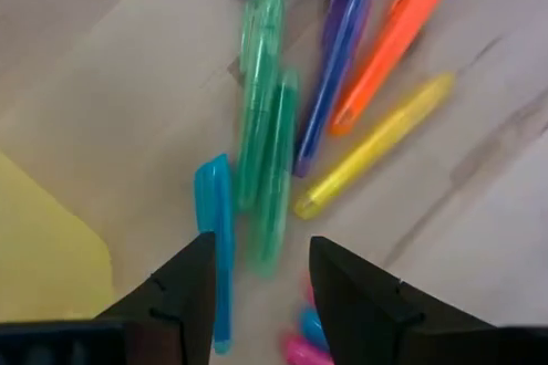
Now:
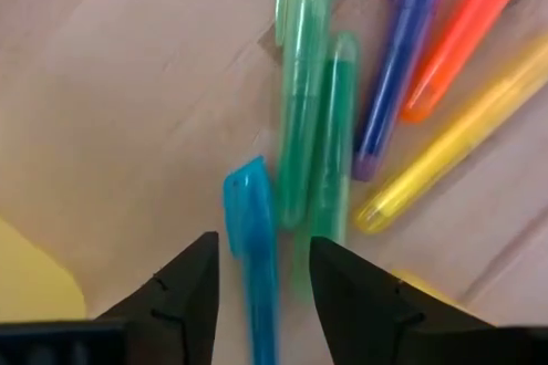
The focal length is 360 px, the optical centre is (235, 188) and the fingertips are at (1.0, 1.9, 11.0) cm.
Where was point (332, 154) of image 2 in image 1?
[278, 154]
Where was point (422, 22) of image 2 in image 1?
[344, 64]
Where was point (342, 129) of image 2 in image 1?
[286, 137]
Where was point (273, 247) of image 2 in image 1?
[230, 223]
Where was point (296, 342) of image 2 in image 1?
[250, 305]
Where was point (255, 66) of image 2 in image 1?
[224, 85]
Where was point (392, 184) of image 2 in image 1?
[322, 181]
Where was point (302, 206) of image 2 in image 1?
[255, 192]
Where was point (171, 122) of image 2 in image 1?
[160, 122]
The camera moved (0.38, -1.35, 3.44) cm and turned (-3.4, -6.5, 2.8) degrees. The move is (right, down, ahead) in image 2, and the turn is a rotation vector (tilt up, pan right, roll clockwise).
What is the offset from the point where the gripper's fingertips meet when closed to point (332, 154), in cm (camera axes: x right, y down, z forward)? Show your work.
In image 1: (278, 154)
Lens distortion: small
With the camera's turn undone = (278, 154) rotated by (3.4, 6.5, -2.8) degrees = (318, 128)
Parallax in y = 128 - 154 = -26 px
Pixels from centre = 128 - 188 = -60 px
Depth = (focal length * move down - pixels from centre * move ahead) / parallax = (360 * (-1.35) - (-60) * 3.44) / (-26) = (-486 - (-206.4)) / (-26) = -279.6 / (-26) = 10.8 cm
Right of the camera = (x - centre x) * depth / focal length = (332 - 235) * 10.8 / 360 = 2.9 cm
Down from the camera = (y - centre y) * depth / focal length = (154 - 188) * 10.8 / 360 = -1.0 cm
From the fingertips = (right, down, depth) - fingertips = (2.9, -1.0, 10.8) - (1.0, 1.9, 11.0) = (1.9, -2.9, -0.2) cm
Between the fingers? no
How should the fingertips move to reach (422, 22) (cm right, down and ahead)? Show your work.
In image 1: (344, 64)
Lens distortion: small
With the camera's turn undone = (344, 64) rotated by (3.4, 6.5, -2.8) degrees = (386, 27)
Parallax in x = 386 - 422 = -36 px
Pixels from centre = 386 - 235 = 151 px
Depth = (focal length * move right - pixels from centre * move ahead) / parallax = (360 * 0.38 - 151 * 3.44) / (-36) = (136.8 - 519.44) / (-36) = -382.64 / (-36) = 10.6 cm
Right of the camera = (x - centre x) * depth / focal length = (422 - 235) * 10.6 / 360 = 5.5 cm
Down from the camera = (y - centre y) * depth / focal length = (22 - 188) * 10.6 / 360 = -4.9 cm
From the fingertips = (right, down, depth) - fingertips = (5.5, -4.9, 10.6) - (1.0, 1.9, 11.0) = (4.5, -6.8, -0.4) cm
Between the fingers? no
